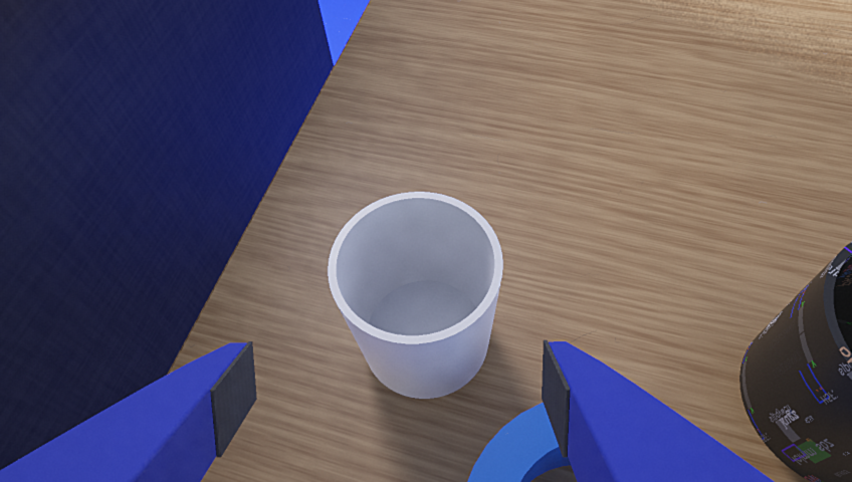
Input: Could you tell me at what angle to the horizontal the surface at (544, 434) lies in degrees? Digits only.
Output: 0
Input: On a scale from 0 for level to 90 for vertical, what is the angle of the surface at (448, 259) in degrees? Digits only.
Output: 87
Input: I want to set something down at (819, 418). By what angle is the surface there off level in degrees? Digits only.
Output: 90
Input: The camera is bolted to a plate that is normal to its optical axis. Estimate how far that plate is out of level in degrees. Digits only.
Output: 32
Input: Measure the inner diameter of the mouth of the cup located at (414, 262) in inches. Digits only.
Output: 2.6
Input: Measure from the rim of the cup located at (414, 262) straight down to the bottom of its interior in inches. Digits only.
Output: 2.8
